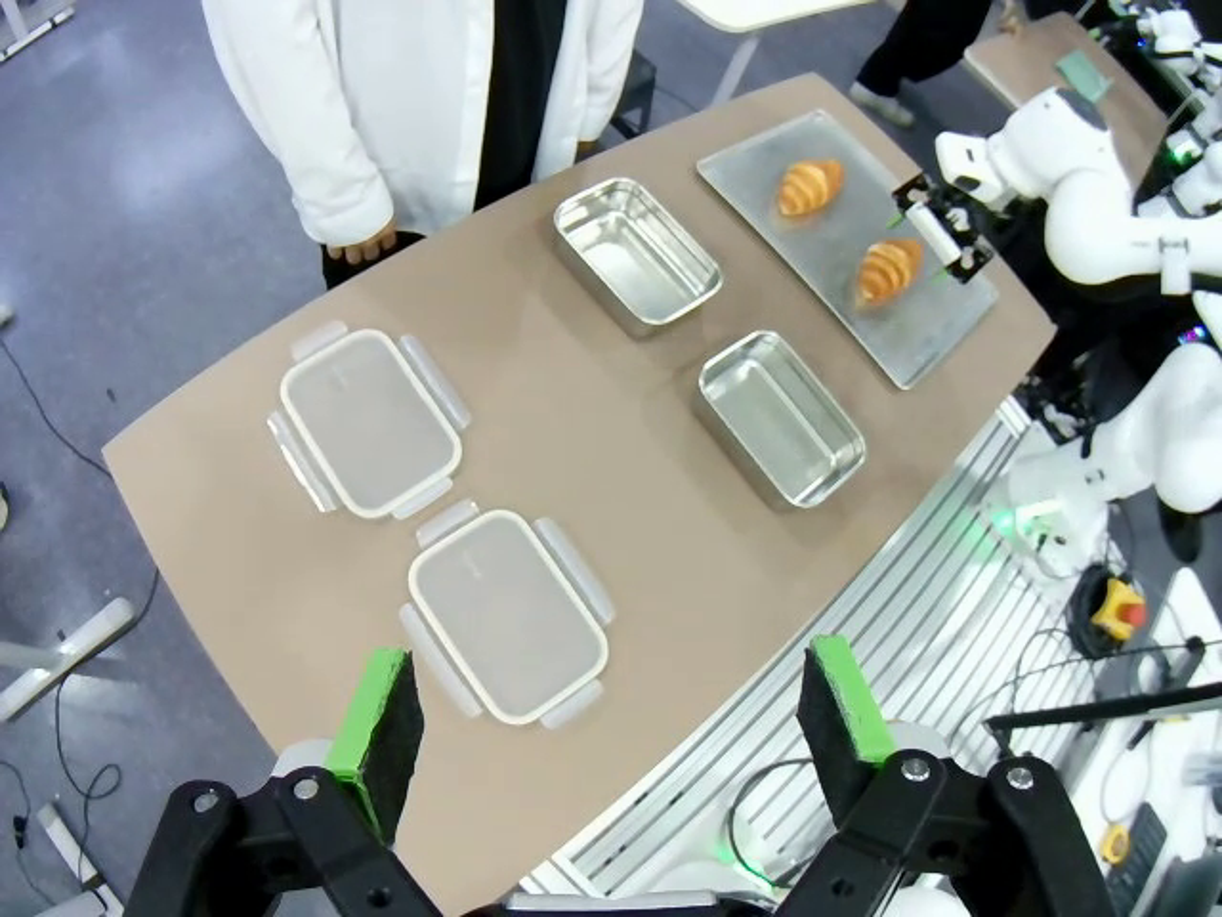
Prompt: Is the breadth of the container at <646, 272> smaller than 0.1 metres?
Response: nope

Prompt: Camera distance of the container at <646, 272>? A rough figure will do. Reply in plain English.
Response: The image puts the container at <646, 272> at a depth of 0.80 metres.

